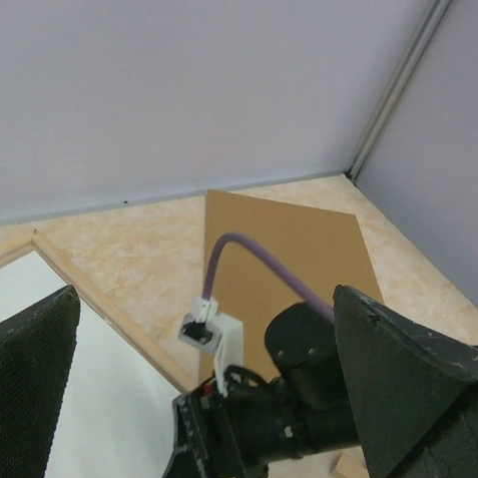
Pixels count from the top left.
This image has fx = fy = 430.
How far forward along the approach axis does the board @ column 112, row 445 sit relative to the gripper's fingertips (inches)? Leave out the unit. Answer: 2.1
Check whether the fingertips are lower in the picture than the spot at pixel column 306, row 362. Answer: no
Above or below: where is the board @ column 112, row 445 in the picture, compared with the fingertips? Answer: below
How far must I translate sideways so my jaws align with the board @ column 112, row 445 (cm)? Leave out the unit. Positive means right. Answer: -10.4
